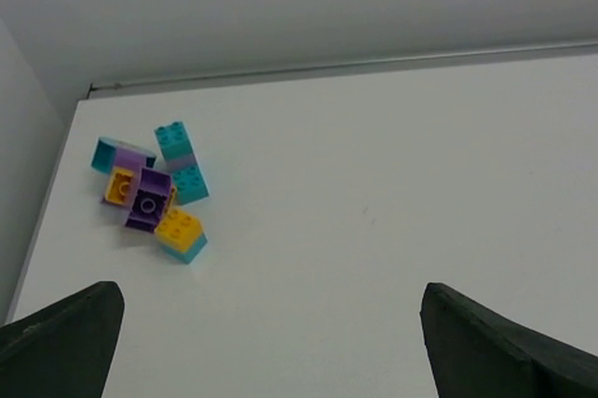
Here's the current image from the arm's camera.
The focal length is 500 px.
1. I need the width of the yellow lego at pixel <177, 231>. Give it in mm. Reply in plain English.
I'd put it at 38 mm.
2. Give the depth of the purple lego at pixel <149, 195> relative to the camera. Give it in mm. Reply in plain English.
Roughly 473 mm from the viewpoint.
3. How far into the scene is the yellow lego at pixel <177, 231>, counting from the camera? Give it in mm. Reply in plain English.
Depth: 470 mm.
